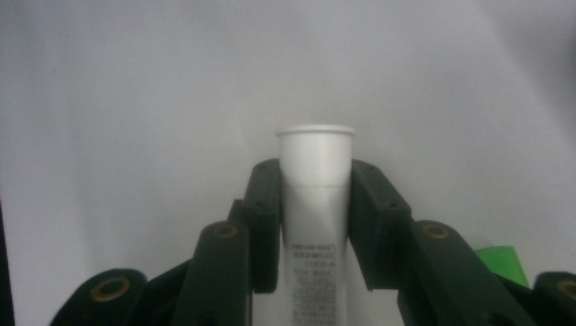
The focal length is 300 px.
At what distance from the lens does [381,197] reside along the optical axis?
0.241 feet

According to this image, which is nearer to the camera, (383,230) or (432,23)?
(383,230)

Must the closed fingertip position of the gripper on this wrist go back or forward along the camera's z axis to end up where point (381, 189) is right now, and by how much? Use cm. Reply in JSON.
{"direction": "back", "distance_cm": 3.4}

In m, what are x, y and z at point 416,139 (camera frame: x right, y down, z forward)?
(0.061, -0.011, 0.138)

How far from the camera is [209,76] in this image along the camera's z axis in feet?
0.49

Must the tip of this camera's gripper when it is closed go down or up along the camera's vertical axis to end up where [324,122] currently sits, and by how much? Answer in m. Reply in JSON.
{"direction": "up", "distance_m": 0.026}

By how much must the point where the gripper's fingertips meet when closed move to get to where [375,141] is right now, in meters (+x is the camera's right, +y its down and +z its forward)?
(0.033, -0.016, 0.027)

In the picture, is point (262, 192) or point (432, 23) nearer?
point (262, 192)

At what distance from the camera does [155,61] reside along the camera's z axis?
0.15 meters

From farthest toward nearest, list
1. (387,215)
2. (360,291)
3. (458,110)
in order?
(458,110), (360,291), (387,215)

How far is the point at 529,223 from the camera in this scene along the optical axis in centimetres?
12.8

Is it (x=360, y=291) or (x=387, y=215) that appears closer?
(x=387, y=215)

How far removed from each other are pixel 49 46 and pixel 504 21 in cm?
24.2

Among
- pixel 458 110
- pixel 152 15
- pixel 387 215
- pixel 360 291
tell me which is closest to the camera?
pixel 387 215

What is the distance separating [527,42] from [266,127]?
0.454 feet

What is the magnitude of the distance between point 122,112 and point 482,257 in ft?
0.55

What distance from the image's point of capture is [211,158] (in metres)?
0.14

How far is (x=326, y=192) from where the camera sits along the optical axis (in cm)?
7.7

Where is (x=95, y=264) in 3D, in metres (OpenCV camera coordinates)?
(-0.086, 0.046, 0.131)

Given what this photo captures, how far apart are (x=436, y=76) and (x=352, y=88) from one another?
4.2cm

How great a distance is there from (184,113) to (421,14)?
0.438 feet

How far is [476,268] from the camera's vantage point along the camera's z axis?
5.7 cm

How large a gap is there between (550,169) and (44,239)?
0.23 meters

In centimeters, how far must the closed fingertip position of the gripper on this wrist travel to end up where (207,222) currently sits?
5.4

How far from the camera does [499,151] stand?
136mm

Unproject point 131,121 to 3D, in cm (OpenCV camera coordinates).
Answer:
(-7.8, -2.1, 14.7)

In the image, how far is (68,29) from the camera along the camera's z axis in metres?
0.16
